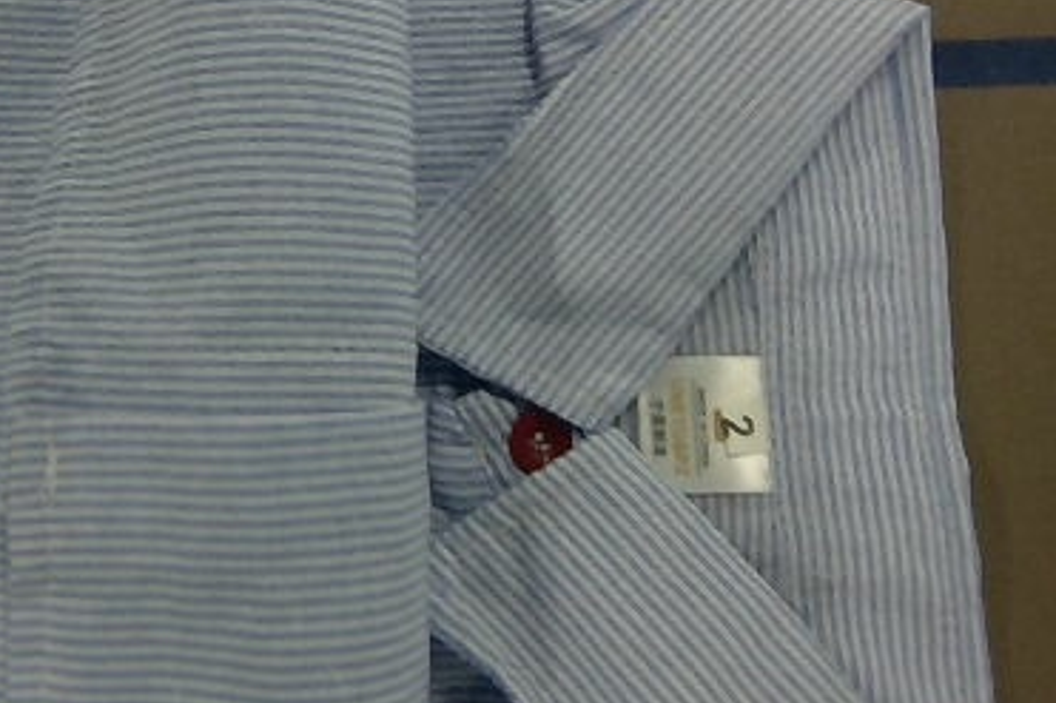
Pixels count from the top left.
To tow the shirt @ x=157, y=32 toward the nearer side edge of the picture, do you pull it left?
yes
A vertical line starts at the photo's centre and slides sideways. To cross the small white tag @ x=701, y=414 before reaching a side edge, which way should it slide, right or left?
right
